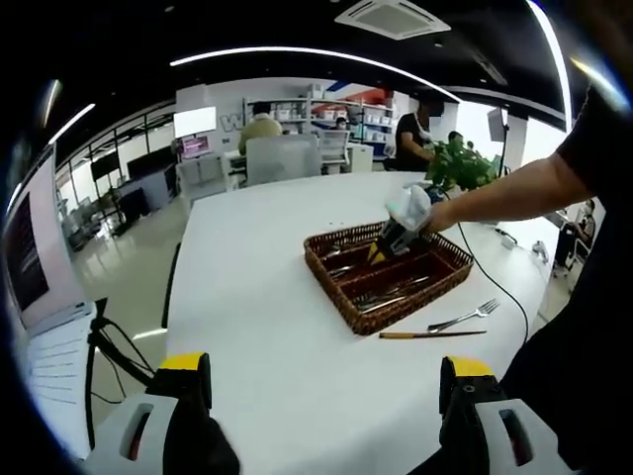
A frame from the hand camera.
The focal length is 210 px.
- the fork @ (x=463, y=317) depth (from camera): 35.0 cm
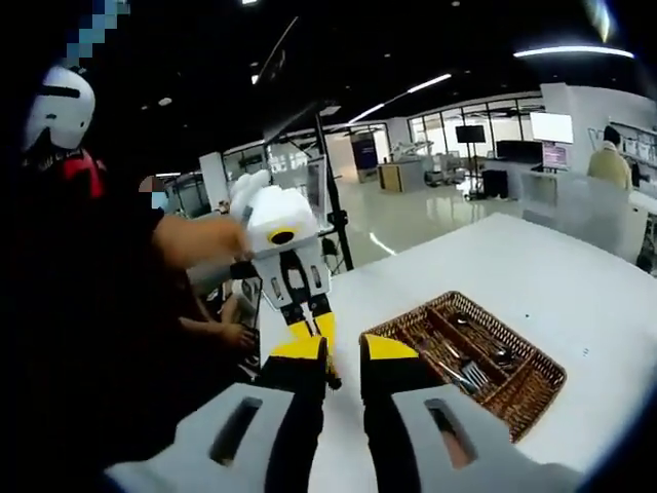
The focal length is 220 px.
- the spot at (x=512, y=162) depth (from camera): 300.6 cm
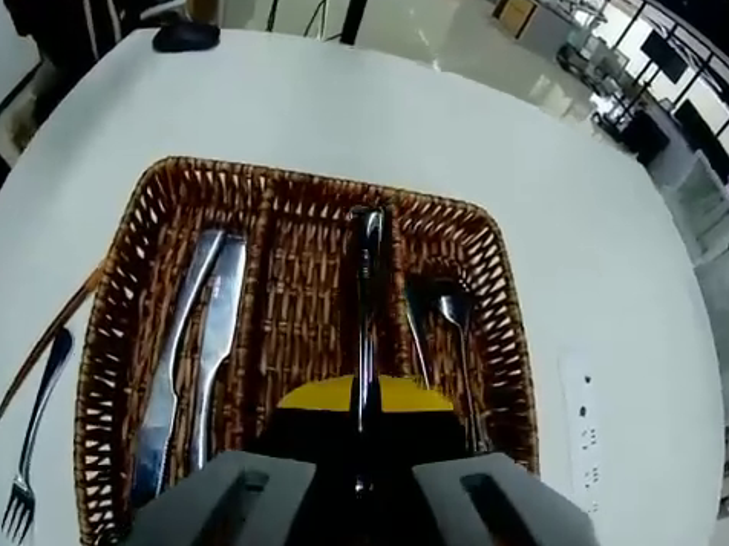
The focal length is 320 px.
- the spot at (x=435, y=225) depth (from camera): 24.4 cm
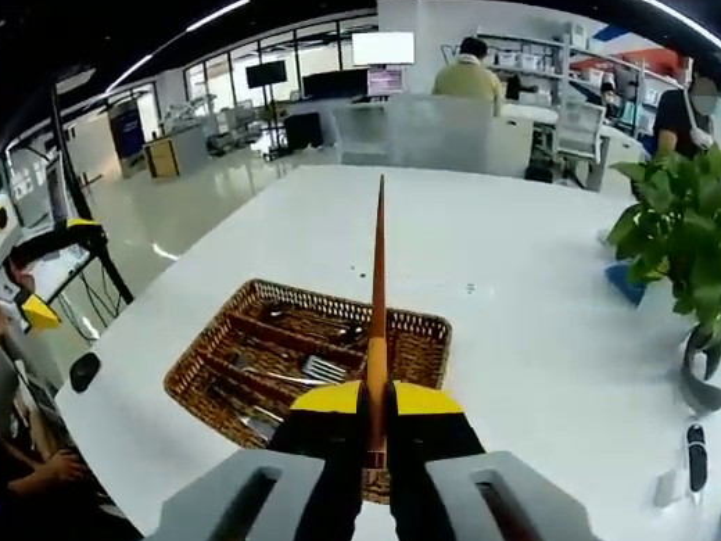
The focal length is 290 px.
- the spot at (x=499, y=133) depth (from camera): 213.2 cm
